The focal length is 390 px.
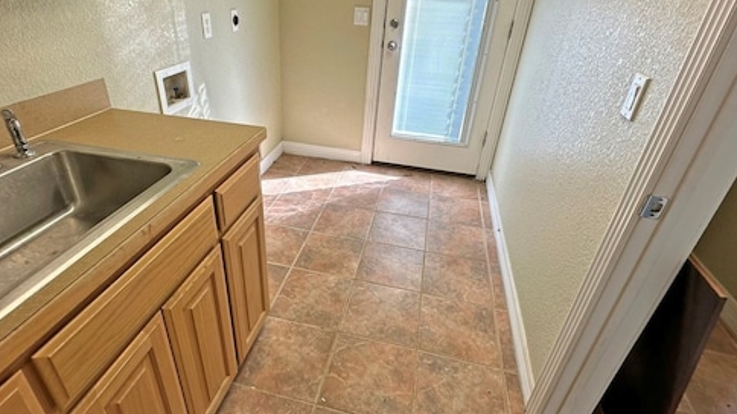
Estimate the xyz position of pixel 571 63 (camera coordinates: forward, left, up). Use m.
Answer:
(1.52, -0.75, 0.54)

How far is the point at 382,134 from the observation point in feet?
9.68

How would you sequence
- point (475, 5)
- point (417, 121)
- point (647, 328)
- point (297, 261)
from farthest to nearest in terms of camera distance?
1. point (417, 121)
2. point (475, 5)
3. point (297, 261)
4. point (647, 328)

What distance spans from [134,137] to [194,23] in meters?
0.88

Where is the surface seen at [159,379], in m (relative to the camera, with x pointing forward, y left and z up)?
(0.91, 0.50, -0.41)

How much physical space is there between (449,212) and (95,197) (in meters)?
2.02

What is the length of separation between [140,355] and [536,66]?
2.08 metres

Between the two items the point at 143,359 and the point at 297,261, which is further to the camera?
the point at 297,261

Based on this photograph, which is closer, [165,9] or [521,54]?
[165,9]

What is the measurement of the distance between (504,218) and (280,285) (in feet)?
4.21

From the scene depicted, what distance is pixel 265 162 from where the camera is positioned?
2.85 meters

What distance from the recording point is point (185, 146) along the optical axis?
1073mm

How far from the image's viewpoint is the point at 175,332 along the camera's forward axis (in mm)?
939

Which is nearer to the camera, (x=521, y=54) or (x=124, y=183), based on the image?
(x=124, y=183)

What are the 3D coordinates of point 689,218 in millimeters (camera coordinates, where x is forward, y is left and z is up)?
(918, -681, -21)

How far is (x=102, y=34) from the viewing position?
1237 mm

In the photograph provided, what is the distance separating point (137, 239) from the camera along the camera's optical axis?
73 cm

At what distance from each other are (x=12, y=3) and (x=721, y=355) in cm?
279

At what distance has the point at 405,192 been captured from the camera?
9.12 ft

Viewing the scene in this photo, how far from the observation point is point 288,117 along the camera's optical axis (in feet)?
9.91

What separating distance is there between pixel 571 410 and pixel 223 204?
1.22 meters

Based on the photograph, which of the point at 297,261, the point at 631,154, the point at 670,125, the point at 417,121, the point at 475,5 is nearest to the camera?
the point at 670,125

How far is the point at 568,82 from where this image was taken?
59.8 inches
